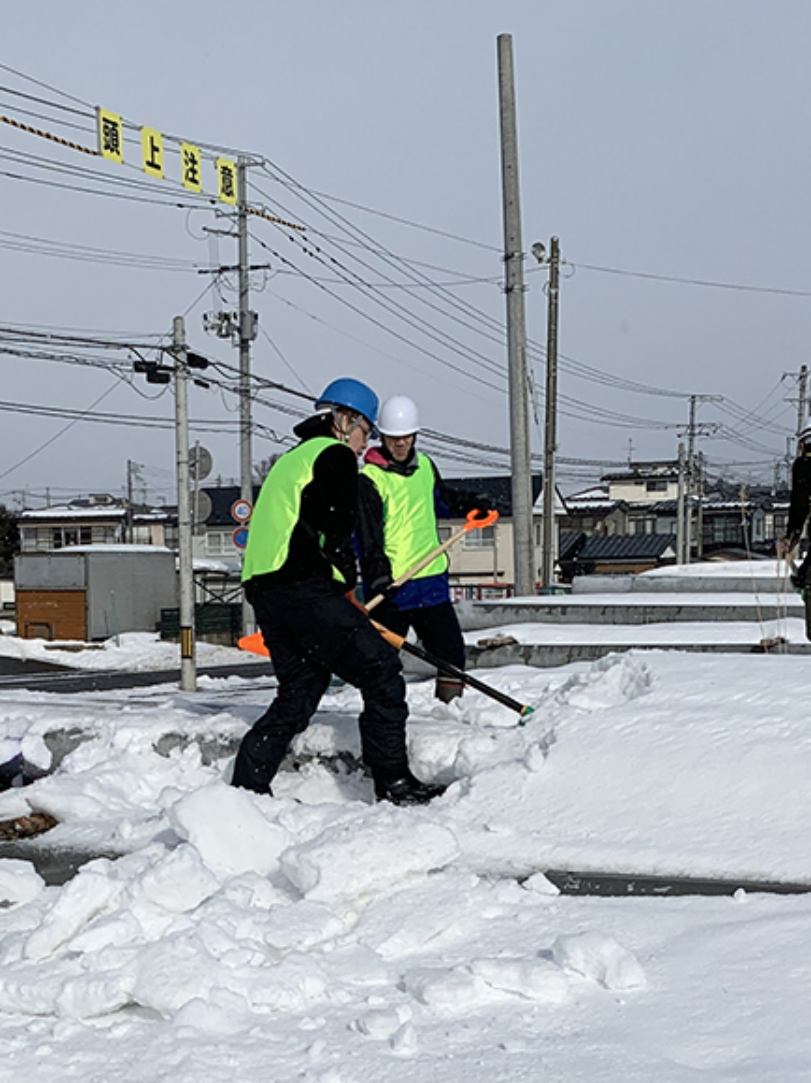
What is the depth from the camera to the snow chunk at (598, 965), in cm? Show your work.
Edge pixels: (556, 940), (645, 984)
Real size across the view: about 25.9 cm
Apparent size = sqrt((645 - 556)^2 + (984 - 940)^2) = 99 px
Focal length: about 1420 px
Depth = focal length * real size / apparent size = 1420 * 25.9 / 99 = 371.5 cm
